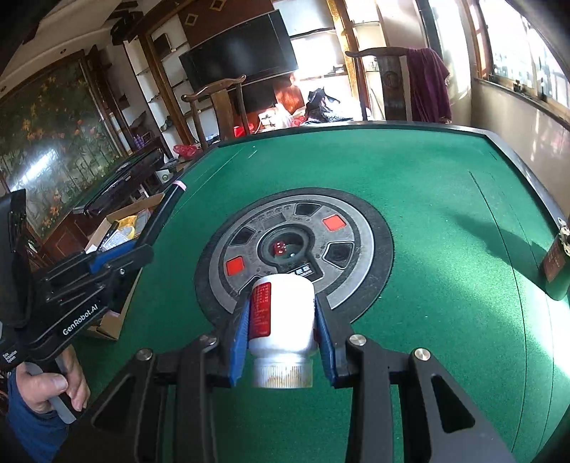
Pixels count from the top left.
Camera distance of the white bottle near <285, 313>? [mm] A rough figure will do. Spell it out.
ninety-five millimetres

Camera distance of the spot at pixel <236, 417>? [mm] A rough figure will do. Spell it out.
one hundred twenty-six millimetres

Camera distance of the spot at pixel <407, 198>? [mm] A rough figure will do. Spell it out.
two hundred forty-six millimetres

